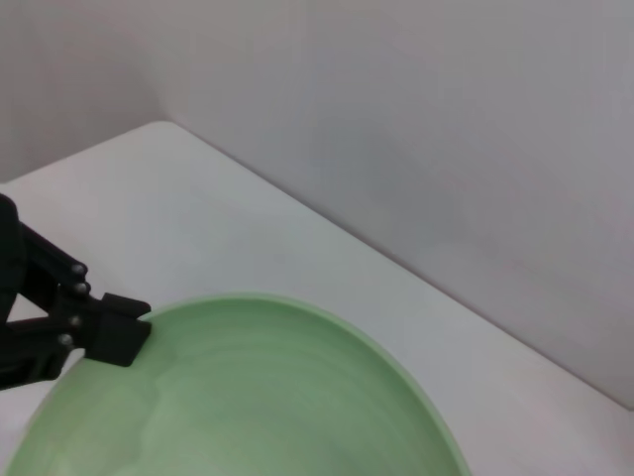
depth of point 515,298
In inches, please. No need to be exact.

Roughly 18 in.

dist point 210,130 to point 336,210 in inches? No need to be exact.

Approximately 8 in.

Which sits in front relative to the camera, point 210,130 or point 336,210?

Point 336,210 sits closer.

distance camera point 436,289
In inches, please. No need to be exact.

Looks like 21 in.

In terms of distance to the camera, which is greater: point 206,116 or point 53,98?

Point 53,98 is the more distant one.

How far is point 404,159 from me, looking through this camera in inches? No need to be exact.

It's 19 in away.

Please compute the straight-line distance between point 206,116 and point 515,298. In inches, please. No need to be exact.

16 in

